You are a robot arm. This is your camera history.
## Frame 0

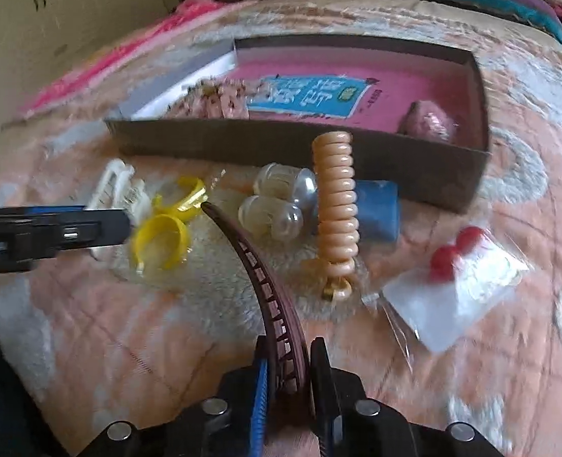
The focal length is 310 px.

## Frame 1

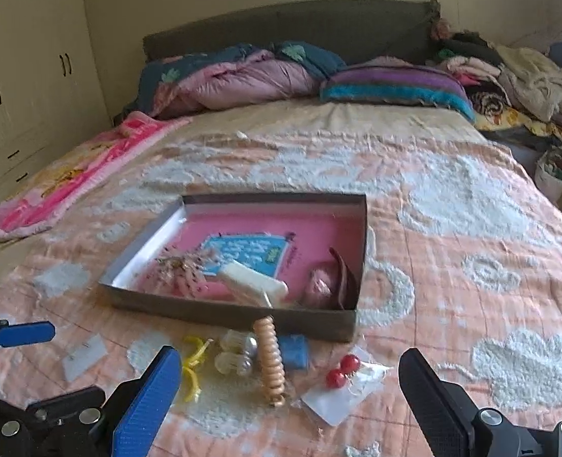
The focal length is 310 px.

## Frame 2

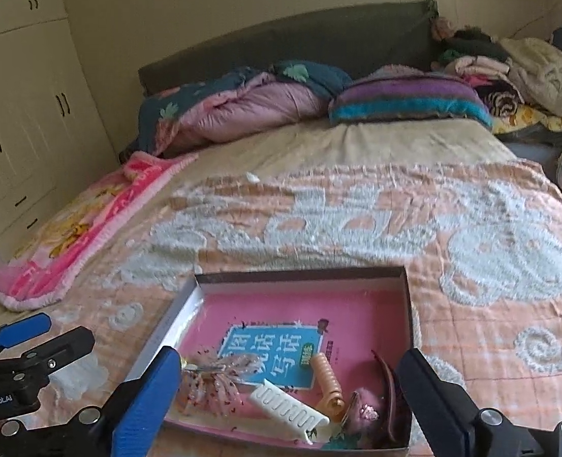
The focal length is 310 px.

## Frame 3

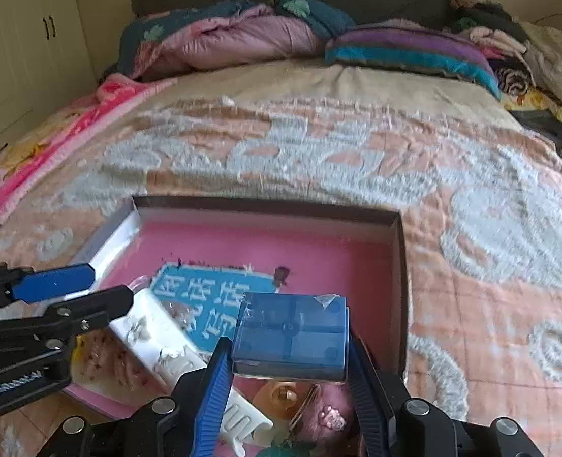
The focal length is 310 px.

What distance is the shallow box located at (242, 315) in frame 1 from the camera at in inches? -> 11.1in.
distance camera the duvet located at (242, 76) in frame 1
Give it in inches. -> 52.6in.
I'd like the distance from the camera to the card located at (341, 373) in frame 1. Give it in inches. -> 9.0in.
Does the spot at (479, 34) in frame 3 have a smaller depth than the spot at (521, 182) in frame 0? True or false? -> False.
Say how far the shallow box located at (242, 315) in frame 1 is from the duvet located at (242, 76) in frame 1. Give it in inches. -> 52.4in.
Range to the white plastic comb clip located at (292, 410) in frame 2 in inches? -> 9.1in.
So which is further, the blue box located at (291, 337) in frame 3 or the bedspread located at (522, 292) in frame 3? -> The bedspread.
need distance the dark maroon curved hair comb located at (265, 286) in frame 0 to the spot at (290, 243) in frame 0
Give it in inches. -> 1.5in.
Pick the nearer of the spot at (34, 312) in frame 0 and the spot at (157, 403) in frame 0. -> The spot at (157, 403) in frame 0.
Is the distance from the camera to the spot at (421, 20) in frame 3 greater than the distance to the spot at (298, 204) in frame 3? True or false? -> True.
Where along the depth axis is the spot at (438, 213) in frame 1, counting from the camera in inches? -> 17.2in.
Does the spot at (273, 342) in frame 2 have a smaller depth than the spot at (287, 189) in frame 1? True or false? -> True.
